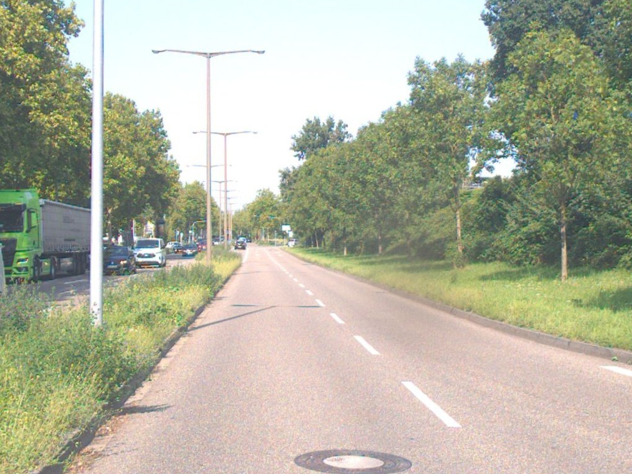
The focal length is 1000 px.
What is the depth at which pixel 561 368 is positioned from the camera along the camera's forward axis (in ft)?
45.9

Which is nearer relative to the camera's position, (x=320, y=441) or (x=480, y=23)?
(x=320, y=441)

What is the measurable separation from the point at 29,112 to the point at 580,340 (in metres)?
32.0

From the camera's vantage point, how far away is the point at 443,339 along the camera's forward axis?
1846 centimetres

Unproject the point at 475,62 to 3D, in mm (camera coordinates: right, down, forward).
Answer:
(7170, -7452, 45168)

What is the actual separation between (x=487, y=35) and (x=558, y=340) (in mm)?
32679

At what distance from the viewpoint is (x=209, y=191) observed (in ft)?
154

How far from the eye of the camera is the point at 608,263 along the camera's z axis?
3382cm

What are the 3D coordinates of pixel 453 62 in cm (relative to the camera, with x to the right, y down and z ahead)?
(620, -750, 4543)

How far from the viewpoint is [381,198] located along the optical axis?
5978 centimetres

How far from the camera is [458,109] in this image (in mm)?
43859

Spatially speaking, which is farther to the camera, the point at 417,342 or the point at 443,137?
the point at 443,137

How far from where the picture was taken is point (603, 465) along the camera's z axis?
7.65 metres

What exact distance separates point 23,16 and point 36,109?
370cm

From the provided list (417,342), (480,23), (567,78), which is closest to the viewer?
(417,342)

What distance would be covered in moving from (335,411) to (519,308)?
11420mm

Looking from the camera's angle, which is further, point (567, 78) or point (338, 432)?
point (567, 78)

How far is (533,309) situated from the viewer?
20231 millimetres

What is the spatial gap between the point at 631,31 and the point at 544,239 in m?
23.5

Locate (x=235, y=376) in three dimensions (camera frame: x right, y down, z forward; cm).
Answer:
(-99, 166, 1241)

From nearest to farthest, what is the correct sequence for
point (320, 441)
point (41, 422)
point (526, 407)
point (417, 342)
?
point (41, 422) → point (320, 441) → point (526, 407) → point (417, 342)

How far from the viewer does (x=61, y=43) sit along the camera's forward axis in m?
43.8

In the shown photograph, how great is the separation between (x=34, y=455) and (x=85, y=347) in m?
3.53
